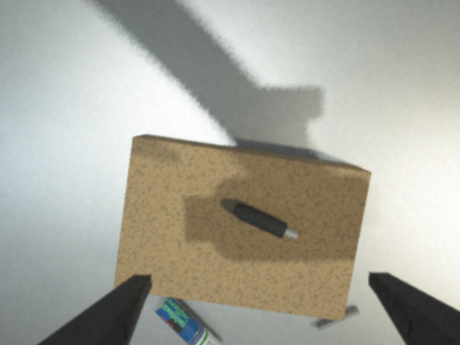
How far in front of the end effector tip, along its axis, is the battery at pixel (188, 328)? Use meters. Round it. Approx. 0.11 m
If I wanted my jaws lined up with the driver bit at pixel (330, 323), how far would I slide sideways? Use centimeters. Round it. Right by 7 cm
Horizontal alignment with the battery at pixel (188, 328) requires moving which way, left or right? Left
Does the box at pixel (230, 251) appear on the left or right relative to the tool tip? Left
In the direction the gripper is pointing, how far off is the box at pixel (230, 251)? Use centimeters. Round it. Approx. 10 cm
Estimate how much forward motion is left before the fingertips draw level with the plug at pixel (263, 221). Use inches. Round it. Approx. 3 in
